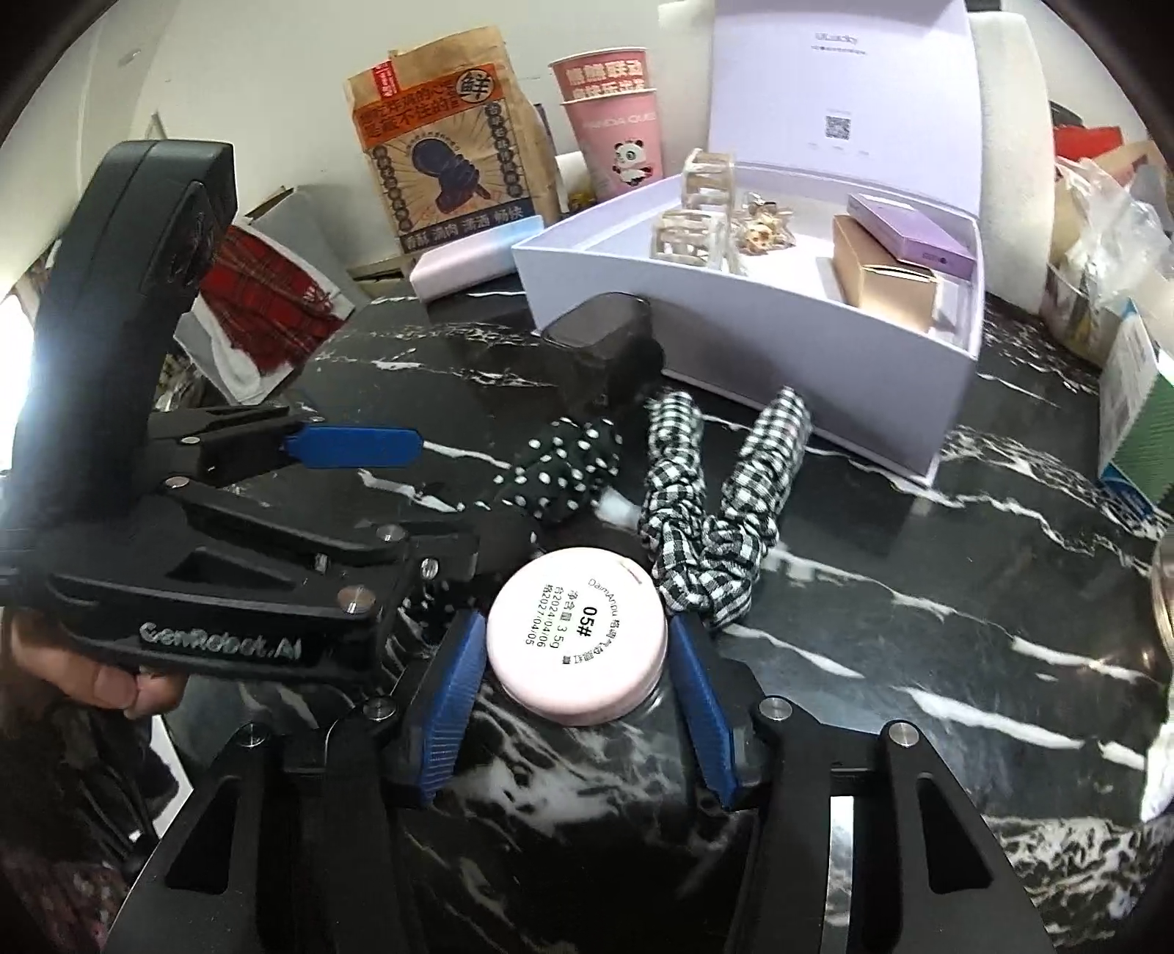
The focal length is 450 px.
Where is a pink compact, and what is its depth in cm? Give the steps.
Pixel: (577, 634)
Endpoints: (486, 637), (666, 637)
Size in pixels = 666 − 486 = 180 px
Physical size ≈ 4.8 cm
Depth = focal length × physical size / size in pixels = 450 × 4.8 / 180 = 12.0 cm
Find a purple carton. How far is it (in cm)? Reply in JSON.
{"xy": [915, 240], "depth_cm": 15.0}
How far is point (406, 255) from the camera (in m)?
0.39
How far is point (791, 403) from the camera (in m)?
0.15
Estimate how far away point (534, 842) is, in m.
0.10
